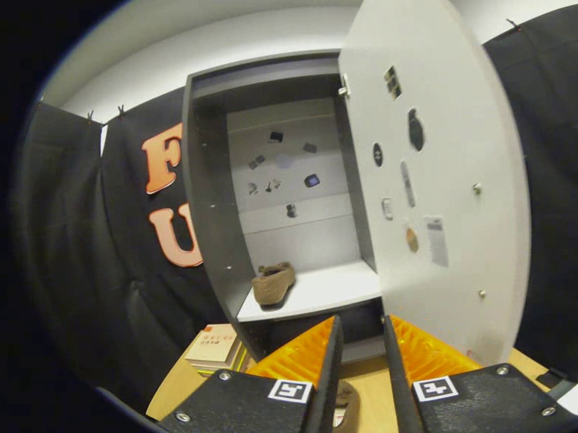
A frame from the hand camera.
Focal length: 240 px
- Is point (410, 346) nearer to the camera than the shoe cabinet near (215, 192), or the other way round?
- point (410, 346)
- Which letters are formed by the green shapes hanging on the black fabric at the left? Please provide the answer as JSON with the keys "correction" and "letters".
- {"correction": "The shapes are not green; they are pinkish with orange edges.", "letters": ["F", "U"]}
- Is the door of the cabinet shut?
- No, the door of the cabinet is open.
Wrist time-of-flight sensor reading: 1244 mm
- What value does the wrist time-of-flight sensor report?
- 1244 mm
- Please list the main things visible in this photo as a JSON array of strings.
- ["cabinet with a white door", "brown shoe", "stickers", "large letters", "black fabric", "stack of books", "orange gripper fingers", "black-and-white markers"]
